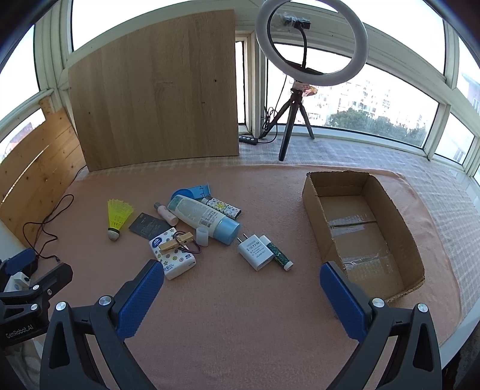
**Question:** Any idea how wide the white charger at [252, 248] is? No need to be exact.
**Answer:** Roughly 5cm

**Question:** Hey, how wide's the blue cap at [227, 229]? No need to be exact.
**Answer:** Roughly 4cm

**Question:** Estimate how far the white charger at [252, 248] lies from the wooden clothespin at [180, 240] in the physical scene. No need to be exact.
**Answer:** Roughly 11cm

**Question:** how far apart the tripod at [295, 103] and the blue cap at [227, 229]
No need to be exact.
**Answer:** Roughly 37cm

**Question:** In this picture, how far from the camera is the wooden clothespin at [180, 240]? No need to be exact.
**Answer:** Roughly 27cm

